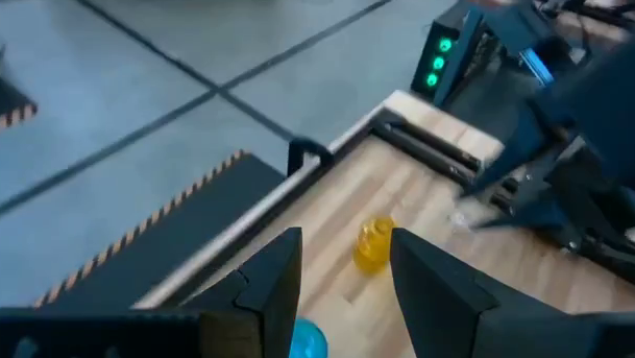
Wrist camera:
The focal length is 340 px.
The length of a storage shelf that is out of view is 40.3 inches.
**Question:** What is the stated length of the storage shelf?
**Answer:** 40.3 inches

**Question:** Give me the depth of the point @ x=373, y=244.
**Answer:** 50 centimeters.

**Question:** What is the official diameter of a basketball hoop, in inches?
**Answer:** 18 inches

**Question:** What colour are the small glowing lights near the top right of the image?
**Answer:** Green

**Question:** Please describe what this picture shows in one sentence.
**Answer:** A blurry view past two dark gripper fingers shows a wooden work surface holding a small yellow object and a partly visible blue object, with robotic equipment at the right and a grey floor beyond.

